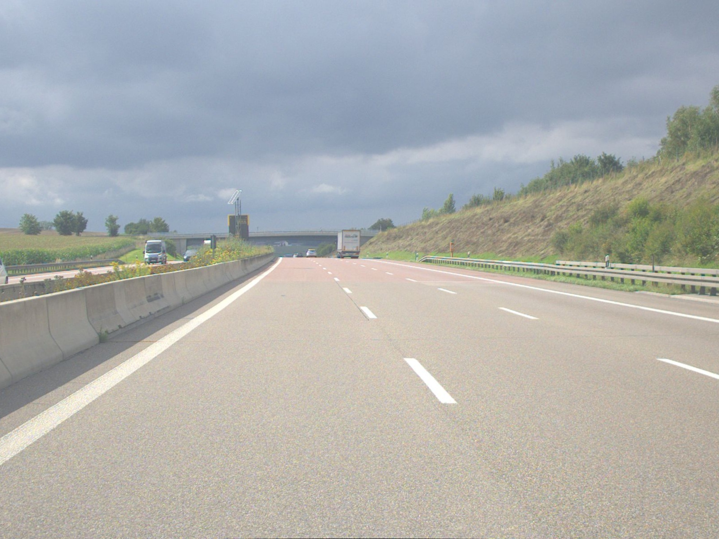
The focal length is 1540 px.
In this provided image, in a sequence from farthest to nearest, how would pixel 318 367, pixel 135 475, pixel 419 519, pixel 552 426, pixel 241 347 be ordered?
1. pixel 241 347
2. pixel 318 367
3. pixel 552 426
4. pixel 135 475
5. pixel 419 519

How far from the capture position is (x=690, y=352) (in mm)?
22907

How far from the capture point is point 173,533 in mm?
8230

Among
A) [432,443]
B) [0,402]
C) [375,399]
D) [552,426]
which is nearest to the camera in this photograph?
[432,443]

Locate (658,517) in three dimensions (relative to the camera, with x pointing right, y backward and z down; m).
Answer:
(1.71, -8.84, 1.41)

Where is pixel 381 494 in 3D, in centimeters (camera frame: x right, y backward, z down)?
(14, -956, 139)

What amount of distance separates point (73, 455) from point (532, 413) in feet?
15.9

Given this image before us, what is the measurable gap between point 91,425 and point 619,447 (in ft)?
14.3

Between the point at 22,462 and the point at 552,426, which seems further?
the point at 552,426

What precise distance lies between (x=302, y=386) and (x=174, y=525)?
841 cm

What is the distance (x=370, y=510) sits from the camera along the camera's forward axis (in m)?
8.97

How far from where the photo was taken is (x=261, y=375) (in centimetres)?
1815

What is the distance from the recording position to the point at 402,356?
70.2 feet

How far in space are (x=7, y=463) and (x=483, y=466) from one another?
331 centimetres

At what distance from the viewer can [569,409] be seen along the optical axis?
48.7 feet

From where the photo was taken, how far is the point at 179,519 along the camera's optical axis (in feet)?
28.0

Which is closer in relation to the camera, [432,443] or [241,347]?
[432,443]

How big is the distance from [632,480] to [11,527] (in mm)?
4202

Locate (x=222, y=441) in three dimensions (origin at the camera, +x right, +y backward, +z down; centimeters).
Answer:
(-107, -1201, 133)

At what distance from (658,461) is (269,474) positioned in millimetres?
2828

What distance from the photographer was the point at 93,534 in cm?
806

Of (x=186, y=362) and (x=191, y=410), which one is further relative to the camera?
(x=186, y=362)

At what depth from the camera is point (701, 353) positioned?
22737 mm
